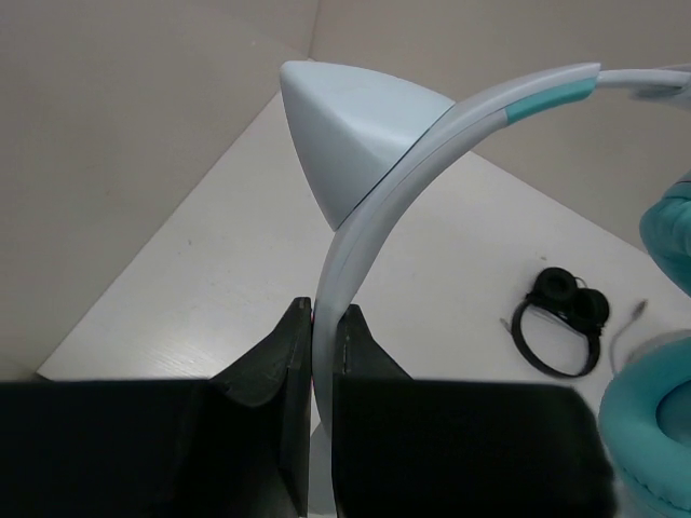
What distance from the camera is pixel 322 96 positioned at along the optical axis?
12.6 cm

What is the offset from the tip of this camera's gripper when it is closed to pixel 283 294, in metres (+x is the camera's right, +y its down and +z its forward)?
(-0.084, 0.029, 0.469)

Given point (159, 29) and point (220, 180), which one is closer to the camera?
point (159, 29)

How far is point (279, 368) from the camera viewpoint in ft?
0.28

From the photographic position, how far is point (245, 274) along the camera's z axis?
616mm

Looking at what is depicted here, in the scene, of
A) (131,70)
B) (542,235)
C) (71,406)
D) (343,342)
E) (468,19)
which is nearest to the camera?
(71,406)

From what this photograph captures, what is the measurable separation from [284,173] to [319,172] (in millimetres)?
591

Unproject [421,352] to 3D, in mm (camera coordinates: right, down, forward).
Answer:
(114, 134, 635)

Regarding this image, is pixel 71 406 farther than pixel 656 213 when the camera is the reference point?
No

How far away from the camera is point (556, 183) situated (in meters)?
0.80

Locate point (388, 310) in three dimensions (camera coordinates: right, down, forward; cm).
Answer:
(6.5, 7.2, 65.0)

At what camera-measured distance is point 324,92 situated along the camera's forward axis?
0.13 metres

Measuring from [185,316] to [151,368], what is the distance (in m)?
0.08

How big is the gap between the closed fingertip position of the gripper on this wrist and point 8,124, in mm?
307

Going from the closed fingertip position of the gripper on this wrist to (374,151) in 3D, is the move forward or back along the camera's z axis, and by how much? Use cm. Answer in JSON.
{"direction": "back", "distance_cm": 3.0}

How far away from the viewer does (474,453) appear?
3.0cm

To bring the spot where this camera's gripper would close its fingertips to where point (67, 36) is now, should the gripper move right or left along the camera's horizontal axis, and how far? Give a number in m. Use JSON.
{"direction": "left", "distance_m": 0.202}

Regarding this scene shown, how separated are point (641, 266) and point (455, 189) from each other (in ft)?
1.32

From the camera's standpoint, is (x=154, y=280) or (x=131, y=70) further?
(x=154, y=280)

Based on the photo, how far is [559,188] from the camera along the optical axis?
0.80 metres

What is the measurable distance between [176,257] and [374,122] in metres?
0.54

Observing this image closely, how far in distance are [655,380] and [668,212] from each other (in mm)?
68

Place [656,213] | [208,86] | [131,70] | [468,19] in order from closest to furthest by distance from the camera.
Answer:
1. [656,213]
2. [131,70]
3. [208,86]
4. [468,19]

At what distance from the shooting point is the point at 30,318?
0.44 meters

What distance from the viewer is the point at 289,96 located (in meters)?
0.13

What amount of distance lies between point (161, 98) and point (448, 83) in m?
0.49

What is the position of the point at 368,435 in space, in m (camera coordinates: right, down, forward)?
(0.002, 0.013, 0.031)
